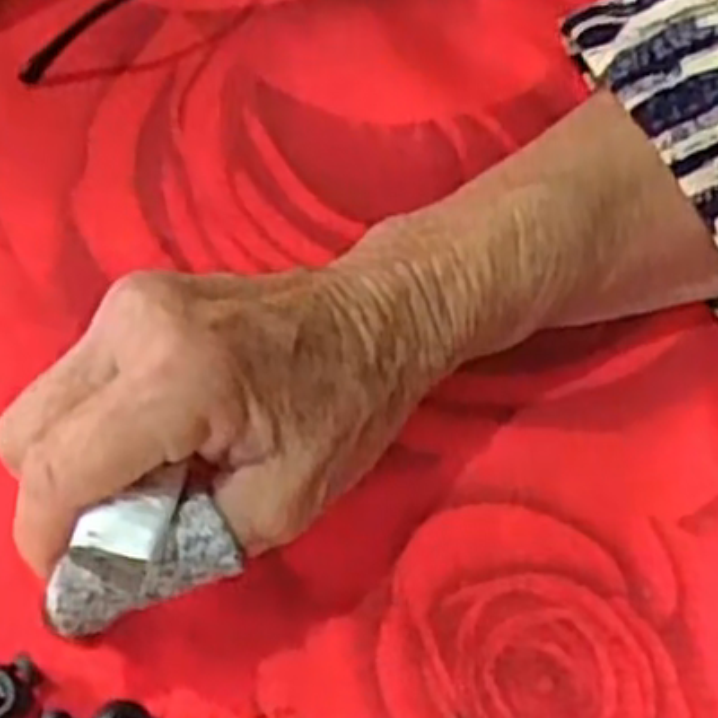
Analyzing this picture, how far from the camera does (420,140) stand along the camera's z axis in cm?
37.2

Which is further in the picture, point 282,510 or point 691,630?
point 691,630

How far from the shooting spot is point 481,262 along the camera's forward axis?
305mm

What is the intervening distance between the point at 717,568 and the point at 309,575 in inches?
4.09

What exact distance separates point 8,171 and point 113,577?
0.533 feet

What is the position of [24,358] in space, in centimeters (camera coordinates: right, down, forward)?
(-9.6, 0.0, 34.0)

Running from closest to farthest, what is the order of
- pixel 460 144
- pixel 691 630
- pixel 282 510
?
pixel 282 510, pixel 691 630, pixel 460 144

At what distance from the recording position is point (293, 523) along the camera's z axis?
287 millimetres

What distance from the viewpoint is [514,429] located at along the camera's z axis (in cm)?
33.6

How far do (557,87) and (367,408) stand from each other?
14.2cm

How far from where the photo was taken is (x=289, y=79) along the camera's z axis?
0.380m

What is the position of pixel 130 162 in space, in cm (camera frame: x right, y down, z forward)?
(-7.2, -6.1, 36.7)

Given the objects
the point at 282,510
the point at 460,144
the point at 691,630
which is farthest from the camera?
the point at 460,144

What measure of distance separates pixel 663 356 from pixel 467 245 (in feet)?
0.249

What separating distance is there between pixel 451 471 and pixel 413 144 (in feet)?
0.347

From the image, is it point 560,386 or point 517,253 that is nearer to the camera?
point 517,253

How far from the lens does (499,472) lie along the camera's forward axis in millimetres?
332

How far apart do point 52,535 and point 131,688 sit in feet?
0.188

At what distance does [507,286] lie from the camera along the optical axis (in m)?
0.309

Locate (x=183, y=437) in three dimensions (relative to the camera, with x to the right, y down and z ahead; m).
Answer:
(-0.039, 0.017, 0.270)

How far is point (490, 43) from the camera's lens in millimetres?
377

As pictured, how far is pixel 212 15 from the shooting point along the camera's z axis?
0.387m

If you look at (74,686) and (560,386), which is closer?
(74,686)
